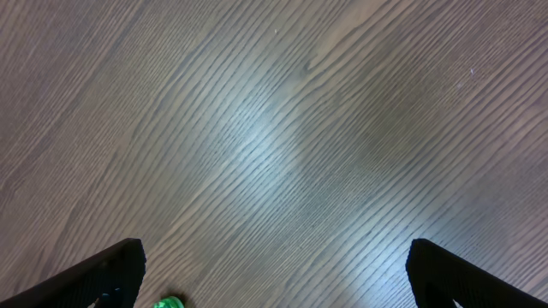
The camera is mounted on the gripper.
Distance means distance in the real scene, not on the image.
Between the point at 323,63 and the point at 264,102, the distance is 8.3 centimetres.
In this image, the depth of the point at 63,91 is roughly 37.0 centimetres.
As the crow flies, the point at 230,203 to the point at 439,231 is 25.9 centimetres.
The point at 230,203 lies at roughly 36.0 centimetres from the camera.
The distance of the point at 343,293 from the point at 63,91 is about 45.7 centimetres.
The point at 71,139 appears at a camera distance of 37.7 centimetres.
